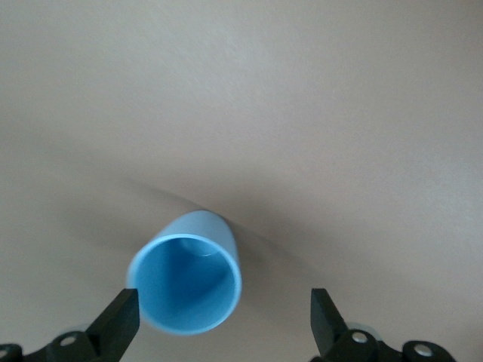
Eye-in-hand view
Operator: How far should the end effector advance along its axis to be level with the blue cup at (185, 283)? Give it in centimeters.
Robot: That'd be 8.9 cm.
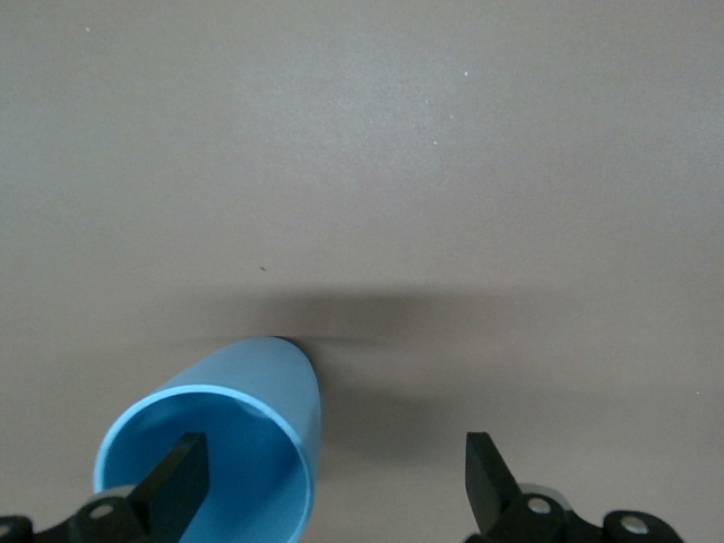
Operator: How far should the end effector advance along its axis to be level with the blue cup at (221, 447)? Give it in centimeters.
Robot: That'd be 4.4 cm.
